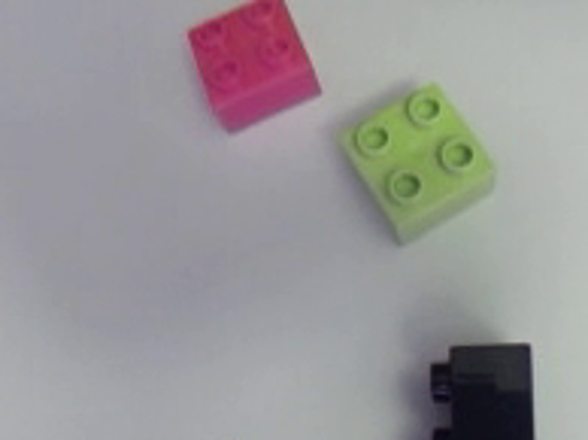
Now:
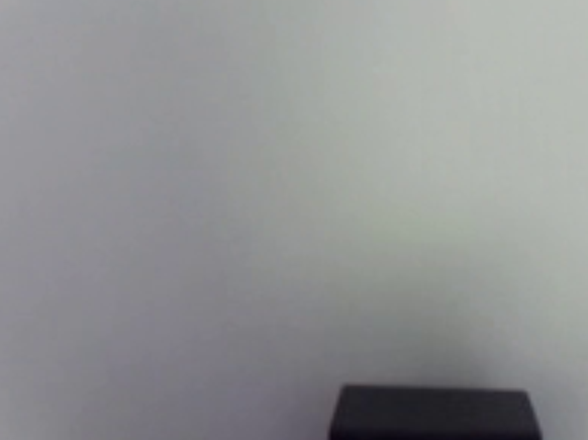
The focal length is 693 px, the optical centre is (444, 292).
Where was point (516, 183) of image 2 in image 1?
out of view
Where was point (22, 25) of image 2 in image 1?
out of view
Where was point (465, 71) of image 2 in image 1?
out of view
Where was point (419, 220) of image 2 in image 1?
out of view
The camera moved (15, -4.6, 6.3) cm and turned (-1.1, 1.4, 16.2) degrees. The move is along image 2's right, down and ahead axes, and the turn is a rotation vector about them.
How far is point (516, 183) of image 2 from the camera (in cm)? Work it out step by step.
In image 1: out of view, so can't triangulate
Estimated depth ≈ 13.6 cm
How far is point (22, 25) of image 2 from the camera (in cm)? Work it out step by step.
In image 1: out of view, so can't triangulate
Estimated depth ≈ 14.6 cm
